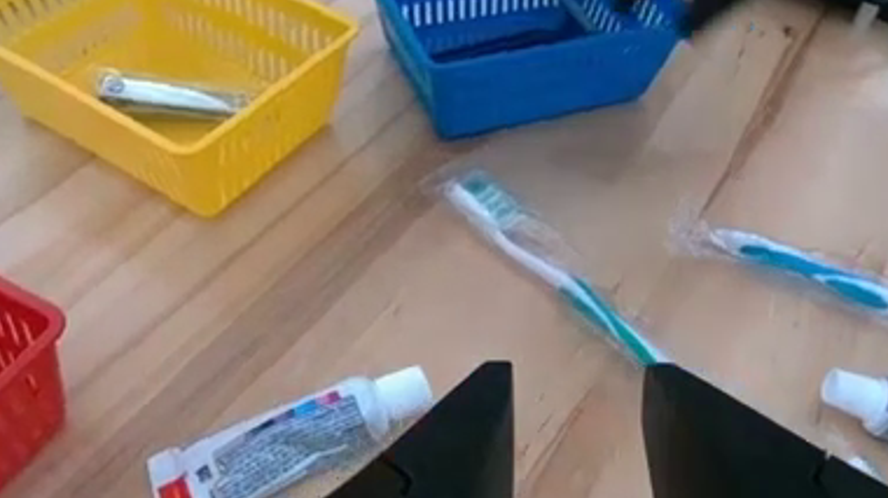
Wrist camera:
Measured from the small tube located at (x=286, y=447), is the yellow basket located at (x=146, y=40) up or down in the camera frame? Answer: Up
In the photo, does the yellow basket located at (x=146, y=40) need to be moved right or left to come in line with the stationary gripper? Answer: Right
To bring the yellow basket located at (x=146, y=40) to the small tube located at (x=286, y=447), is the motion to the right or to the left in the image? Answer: Right
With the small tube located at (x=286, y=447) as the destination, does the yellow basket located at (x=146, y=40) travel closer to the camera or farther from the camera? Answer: Closer
